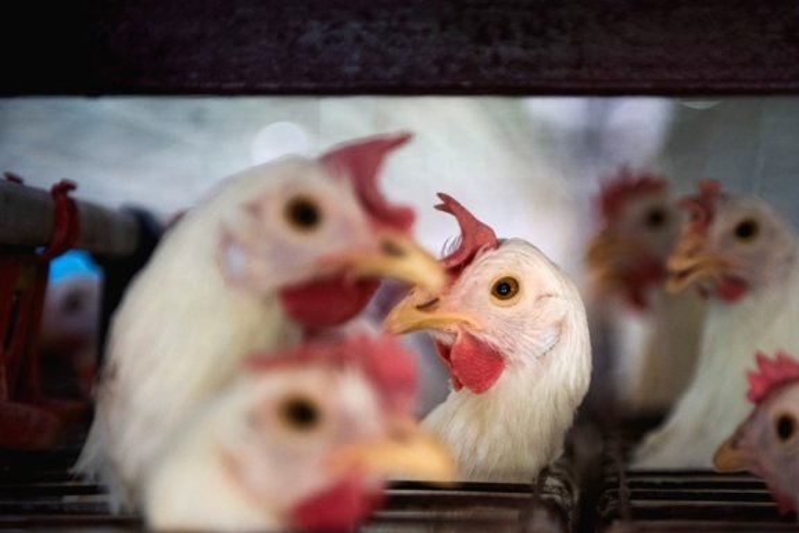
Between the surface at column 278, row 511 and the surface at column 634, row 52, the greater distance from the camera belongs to the surface at column 634, row 52.
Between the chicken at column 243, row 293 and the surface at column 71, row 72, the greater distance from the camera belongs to the surface at column 71, row 72.
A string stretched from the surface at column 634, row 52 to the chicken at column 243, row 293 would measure 198 millimeters.
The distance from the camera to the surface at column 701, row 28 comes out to 536 millimeters.
